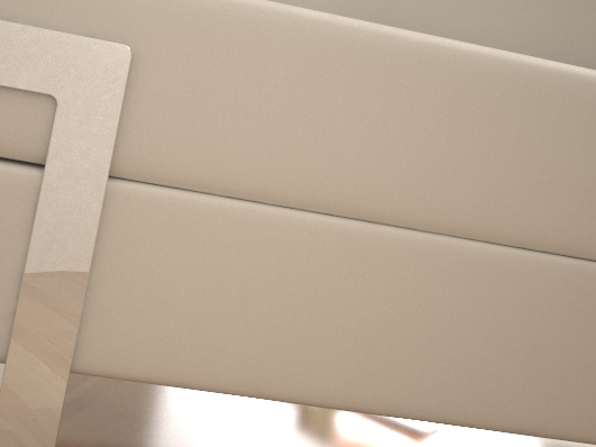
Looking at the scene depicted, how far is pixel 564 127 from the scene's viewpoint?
3.51 ft

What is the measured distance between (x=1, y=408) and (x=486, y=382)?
1.61ft

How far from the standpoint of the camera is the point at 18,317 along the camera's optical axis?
94cm

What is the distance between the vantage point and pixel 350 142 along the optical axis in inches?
39.7

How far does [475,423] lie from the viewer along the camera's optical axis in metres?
1.09

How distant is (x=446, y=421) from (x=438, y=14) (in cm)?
46

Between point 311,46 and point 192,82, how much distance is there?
0.13 metres

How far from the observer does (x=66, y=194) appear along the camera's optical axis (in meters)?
0.93

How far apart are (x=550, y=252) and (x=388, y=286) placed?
19cm

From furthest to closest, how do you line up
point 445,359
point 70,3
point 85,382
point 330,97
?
point 85,382
point 445,359
point 330,97
point 70,3

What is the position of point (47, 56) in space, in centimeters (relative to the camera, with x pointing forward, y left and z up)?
(91, 24, 16)

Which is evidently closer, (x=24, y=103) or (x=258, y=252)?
(x=24, y=103)

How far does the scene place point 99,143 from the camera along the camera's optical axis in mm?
934

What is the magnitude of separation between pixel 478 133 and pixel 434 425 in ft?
2.85

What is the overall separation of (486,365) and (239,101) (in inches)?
14.9

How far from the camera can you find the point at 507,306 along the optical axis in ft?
3.54

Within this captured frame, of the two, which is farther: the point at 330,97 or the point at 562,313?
the point at 562,313

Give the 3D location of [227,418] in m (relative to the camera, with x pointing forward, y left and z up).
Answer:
(1.58, 0.11, -0.29)

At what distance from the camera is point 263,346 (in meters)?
1.01

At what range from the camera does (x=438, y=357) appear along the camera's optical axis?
41.9 inches

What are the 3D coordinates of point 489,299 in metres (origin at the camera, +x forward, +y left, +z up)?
(1.07, -0.20, -0.07)

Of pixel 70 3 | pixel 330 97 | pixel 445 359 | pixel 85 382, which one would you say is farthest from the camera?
pixel 85 382
